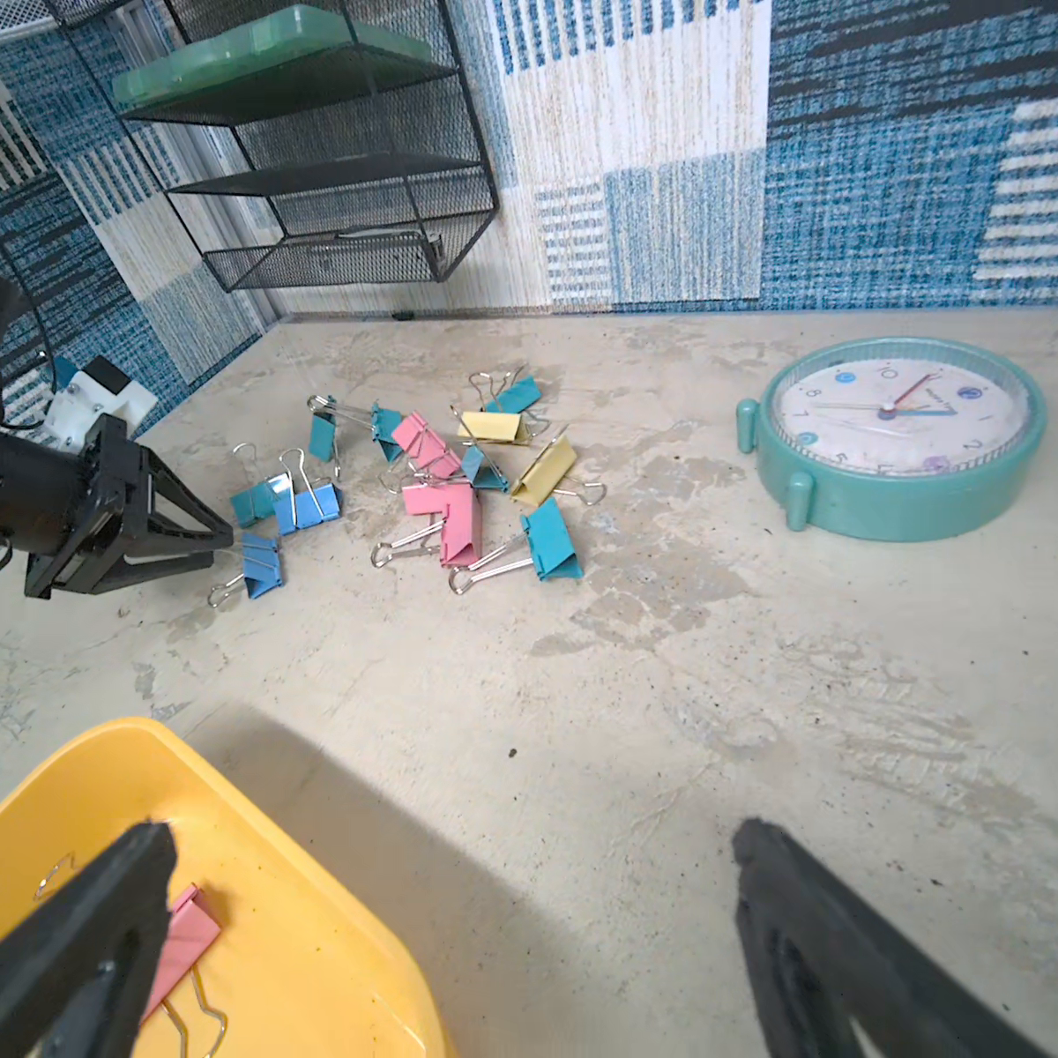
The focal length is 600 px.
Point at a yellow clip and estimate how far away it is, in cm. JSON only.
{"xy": [553, 465], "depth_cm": 41.4}
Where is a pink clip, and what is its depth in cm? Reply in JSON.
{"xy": [194, 931], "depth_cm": 26.1}
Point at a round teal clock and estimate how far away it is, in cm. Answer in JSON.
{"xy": [894, 435], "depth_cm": 31.2}
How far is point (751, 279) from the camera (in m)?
0.517
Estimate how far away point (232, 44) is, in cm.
44.3
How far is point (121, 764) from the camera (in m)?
0.291
